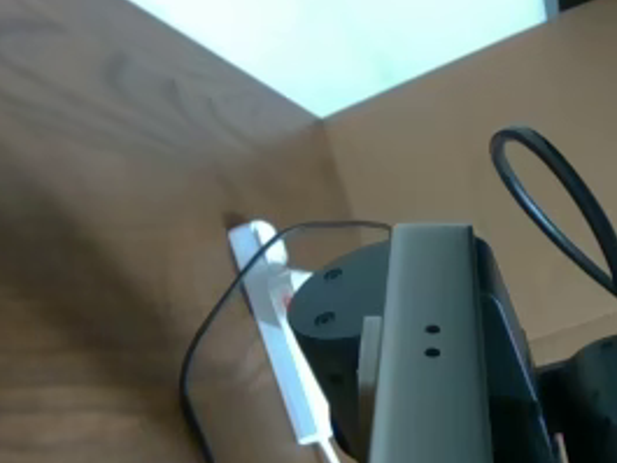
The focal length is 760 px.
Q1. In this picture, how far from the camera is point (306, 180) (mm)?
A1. The depth is 999 millimetres.

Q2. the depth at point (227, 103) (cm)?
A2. 84.8 centimetres, roughly.

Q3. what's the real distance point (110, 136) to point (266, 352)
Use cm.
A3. Roughly 23.3 centimetres.

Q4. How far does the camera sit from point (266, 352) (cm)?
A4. 70.2 centimetres, roughly.

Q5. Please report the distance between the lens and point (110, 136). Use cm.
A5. Roughly 59.9 centimetres from the viewpoint.

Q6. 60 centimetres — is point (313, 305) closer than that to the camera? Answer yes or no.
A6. Yes

